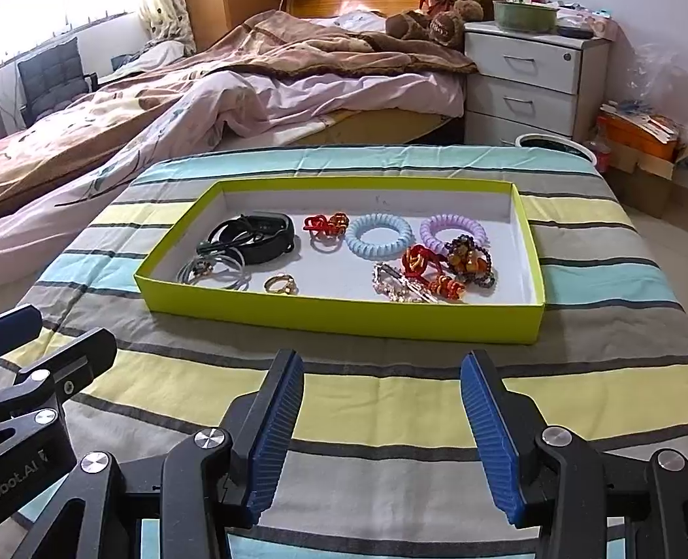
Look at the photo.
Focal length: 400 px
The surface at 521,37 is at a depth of 94.2 cm.
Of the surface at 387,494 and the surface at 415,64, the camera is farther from the surface at 415,64.
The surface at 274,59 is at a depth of 103.0 cm.
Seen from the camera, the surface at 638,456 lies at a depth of 15.6 cm.
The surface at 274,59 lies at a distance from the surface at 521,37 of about 73.5 cm.
